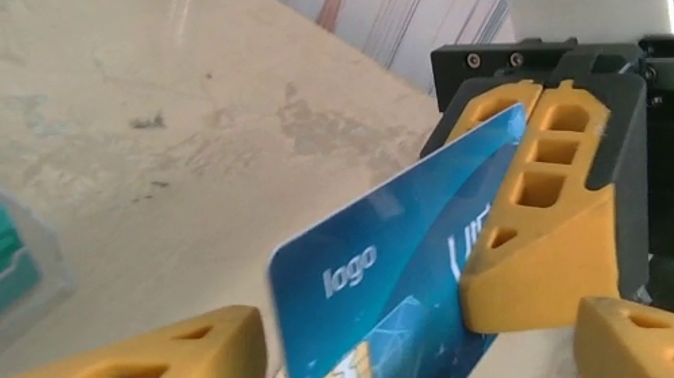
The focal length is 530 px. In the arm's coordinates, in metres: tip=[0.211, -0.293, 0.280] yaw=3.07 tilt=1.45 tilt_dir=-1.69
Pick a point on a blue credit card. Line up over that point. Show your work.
Blue credit card: at (389, 309)
Spot straight below the gripper: (409, 330)
Offset right in the image: about -0.005 m
Offset up in the image: about 0.002 m
Image right, in the arm's axes = (cos(yaw), sin(yaw)) = (cos(3.07), sin(3.07)) = (-0.997, 0.072)
Image up, in the arm's axes = (-sin(yaw), cos(yaw)) = (-0.072, -0.997)
Move = offset right * image right + offset up * image up = -0.005 * (-0.997, 0.072) + 0.002 * (-0.072, -0.997) = (0.005, -0.002) m
Goal = tip + move = (0.211, -0.293) + (0.005, -0.002) = (0.216, -0.295) m
Distance to move = sqrt(0.005^2 + (-0.002)^2) = 0.005 m
Lined up before the move (within 0.02 m)? 0.005 < 0.02, so yes
